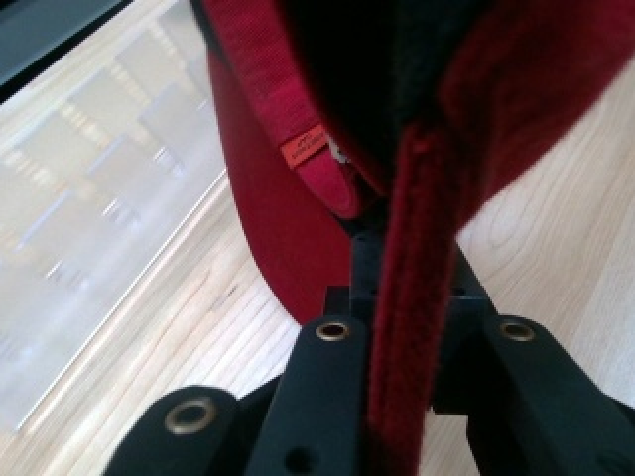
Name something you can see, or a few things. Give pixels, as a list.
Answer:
- small orange label (302, 149)

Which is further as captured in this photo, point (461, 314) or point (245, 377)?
point (245, 377)

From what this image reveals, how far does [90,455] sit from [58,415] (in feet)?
0.09

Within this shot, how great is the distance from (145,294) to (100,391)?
0.216 ft

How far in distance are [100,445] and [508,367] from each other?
7.60 inches

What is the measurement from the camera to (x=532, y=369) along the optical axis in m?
0.06

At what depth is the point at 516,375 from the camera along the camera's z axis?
2.35 inches

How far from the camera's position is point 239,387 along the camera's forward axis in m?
0.22

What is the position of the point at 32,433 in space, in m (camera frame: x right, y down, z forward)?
(-0.121, 0.083, 0.194)

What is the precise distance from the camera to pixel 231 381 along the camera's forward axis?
0.741 feet

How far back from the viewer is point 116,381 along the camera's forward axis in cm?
21.8

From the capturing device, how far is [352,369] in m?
0.06

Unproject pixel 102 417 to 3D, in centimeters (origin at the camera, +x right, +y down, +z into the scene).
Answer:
(-9.7, 8.1, 20.4)

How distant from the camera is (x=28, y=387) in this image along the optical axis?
0.21 m

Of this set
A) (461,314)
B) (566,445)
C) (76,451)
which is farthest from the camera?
(76,451)

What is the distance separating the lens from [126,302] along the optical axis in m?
0.26

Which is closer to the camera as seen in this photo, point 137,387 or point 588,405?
point 588,405
